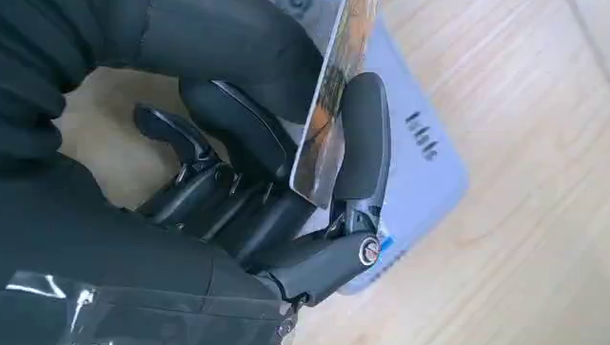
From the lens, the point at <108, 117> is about 15.5 cm away.
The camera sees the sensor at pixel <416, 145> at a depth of 19.8 cm.
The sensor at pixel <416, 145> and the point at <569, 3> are 15.5 cm apart.
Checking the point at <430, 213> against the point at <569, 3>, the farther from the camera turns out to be the point at <569, 3>.
